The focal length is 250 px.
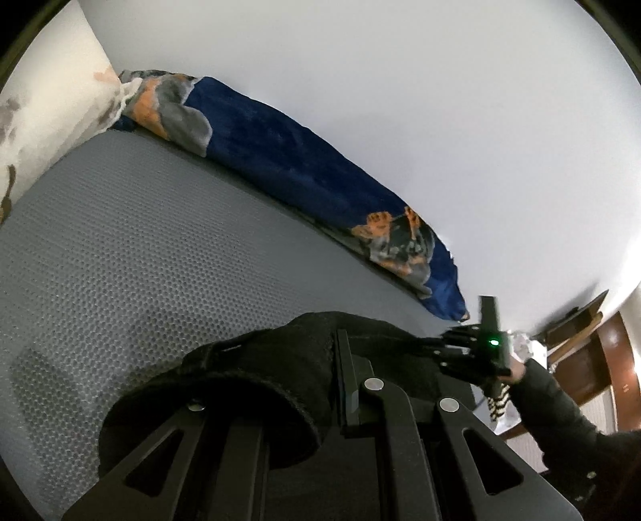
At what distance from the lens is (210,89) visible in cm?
23.8

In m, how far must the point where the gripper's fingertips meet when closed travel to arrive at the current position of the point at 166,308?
0.14

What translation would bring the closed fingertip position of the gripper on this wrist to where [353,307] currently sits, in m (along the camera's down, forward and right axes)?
(0.021, 0.233, 0.048)

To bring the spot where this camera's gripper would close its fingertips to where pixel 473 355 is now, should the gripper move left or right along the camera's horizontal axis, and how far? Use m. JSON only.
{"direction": "right", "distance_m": 0.234}

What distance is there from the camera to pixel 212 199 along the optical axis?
271mm

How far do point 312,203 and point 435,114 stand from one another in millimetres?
267

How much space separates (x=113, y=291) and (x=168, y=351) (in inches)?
2.64

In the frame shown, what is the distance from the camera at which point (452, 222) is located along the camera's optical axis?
509 mm

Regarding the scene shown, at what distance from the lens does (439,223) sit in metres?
0.51

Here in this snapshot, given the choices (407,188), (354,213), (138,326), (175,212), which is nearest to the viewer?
(138,326)

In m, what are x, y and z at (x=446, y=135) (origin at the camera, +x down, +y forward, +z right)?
(-0.242, 0.355, 0.225)

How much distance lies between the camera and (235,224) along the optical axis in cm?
27.9

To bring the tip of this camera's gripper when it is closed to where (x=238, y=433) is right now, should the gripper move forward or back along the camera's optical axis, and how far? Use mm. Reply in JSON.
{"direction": "back", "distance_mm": 79}

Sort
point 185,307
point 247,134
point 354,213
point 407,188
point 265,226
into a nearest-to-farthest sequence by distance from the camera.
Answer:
point 185,307
point 247,134
point 265,226
point 354,213
point 407,188

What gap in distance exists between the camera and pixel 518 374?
269mm

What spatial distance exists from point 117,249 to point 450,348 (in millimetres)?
460

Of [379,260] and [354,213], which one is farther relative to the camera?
[379,260]

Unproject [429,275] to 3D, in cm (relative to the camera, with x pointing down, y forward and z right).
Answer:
(1.2, 49.5, 23.0)

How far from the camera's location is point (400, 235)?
0.43 metres

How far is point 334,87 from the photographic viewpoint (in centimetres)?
29.8

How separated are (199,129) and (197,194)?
0.276 ft

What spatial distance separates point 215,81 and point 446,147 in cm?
40.2

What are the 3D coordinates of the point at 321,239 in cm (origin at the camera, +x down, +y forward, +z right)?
(-4.9, 39.5, -0.1)

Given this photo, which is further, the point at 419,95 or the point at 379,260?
the point at 379,260

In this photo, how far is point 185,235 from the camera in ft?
0.73

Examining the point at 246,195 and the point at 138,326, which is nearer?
the point at 138,326

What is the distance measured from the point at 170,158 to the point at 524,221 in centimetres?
79.2
